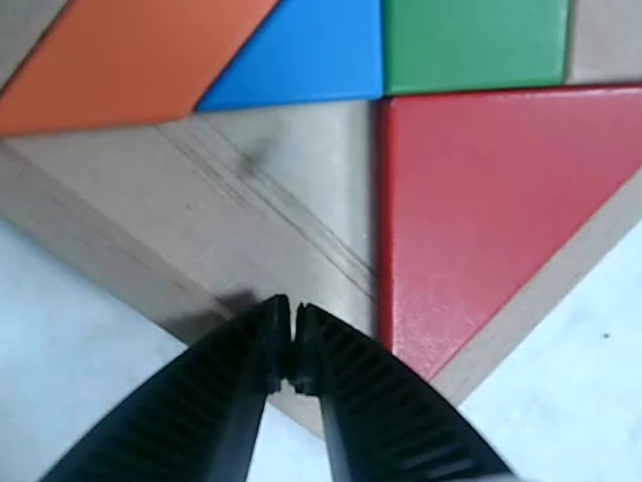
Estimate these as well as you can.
Between point column 221, row 362 and point column 510, row 63, the one closer to the camera is point column 221, row 362.
The segment joining point column 534, row 225 and point column 382, row 47 has a length of 5.8 centimeters.
From the lens, point column 382, row 47 is about 13.1 centimeters away.
Measured from the camera, point column 534, row 225 is 14.8 centimeters away.
The distance from point column 510, row 63 to point column 482, row 349 is 7.2 centimeters.
